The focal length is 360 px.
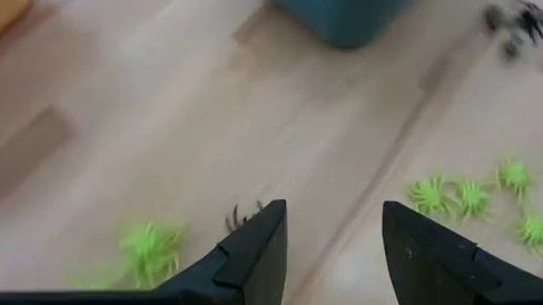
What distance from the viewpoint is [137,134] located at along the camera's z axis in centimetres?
19.9

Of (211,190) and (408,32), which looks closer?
(211,190)

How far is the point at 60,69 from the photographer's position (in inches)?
8.28

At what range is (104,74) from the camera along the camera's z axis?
21.0cm

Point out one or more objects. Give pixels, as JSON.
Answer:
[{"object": "small dark spider", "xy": [242, 215]}]

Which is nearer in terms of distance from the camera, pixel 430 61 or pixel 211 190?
pixel 211 190

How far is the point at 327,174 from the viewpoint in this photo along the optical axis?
194mm

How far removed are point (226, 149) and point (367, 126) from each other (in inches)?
3.18

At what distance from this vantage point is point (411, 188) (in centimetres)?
19.2

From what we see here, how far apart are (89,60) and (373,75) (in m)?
0.17

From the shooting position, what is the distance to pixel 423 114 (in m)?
0.21

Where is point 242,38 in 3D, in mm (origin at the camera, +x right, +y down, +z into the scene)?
(-17, -69, 221)

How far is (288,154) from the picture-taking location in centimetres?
19.7

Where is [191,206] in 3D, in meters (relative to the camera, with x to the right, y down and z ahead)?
(-0.040, 0.027, 0.186)

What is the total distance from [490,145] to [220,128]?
15.7cm

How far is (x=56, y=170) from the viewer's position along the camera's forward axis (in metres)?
0.19

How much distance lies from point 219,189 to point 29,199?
0.301 feet

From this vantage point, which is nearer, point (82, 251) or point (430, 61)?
point (82, 251)
